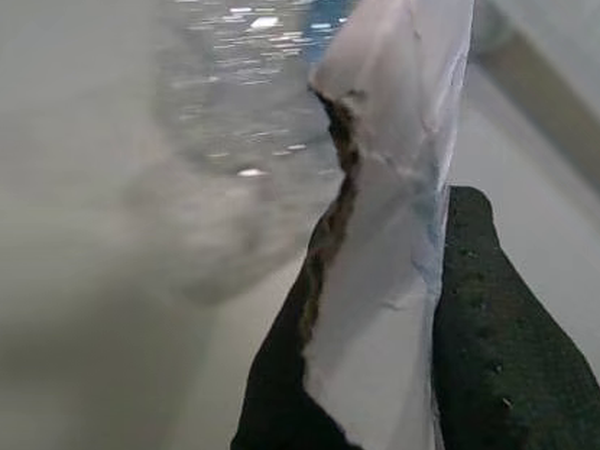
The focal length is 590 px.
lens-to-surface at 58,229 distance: 17.0 centimetres
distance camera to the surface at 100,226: 17.2 centimetres
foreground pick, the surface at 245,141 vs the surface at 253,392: The surface at 253,392
